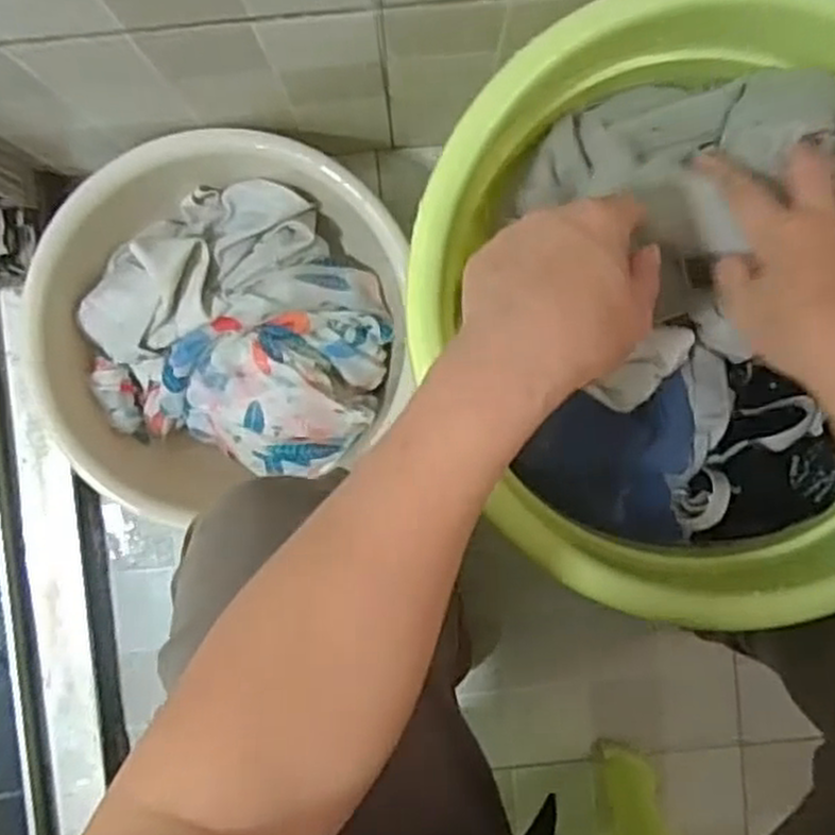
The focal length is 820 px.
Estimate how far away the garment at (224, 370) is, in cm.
70.1
